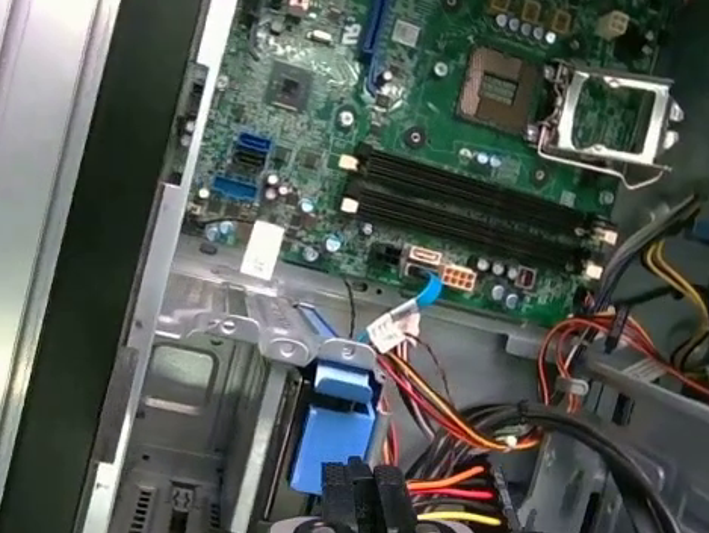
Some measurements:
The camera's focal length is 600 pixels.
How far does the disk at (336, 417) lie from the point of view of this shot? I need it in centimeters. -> 18.2
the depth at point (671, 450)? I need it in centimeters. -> 27.4
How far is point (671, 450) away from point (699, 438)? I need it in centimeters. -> 1.7
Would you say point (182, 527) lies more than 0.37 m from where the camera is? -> No.
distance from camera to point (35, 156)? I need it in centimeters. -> 30.3
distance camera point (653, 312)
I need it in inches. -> 14.9
